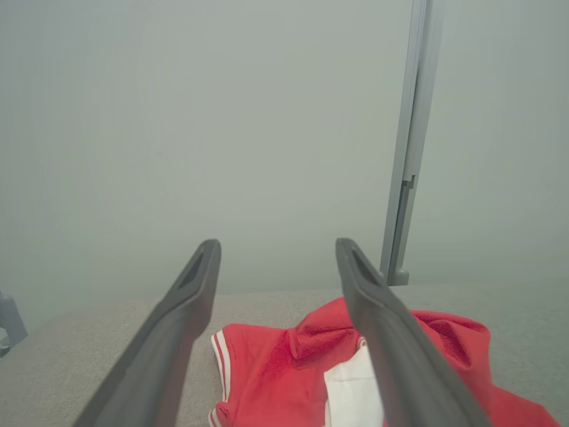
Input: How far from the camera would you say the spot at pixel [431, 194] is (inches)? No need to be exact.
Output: Roughly 29 in.
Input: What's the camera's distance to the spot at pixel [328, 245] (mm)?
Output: Roughly 751 mm.
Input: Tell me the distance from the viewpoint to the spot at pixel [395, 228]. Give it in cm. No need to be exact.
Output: Its depth is about 77 cm.
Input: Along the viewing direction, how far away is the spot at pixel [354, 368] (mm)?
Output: Roughly 223 mm.
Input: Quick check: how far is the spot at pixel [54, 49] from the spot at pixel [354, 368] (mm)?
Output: roughly 739 mm
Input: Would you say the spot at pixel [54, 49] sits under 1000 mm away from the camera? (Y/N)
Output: Y
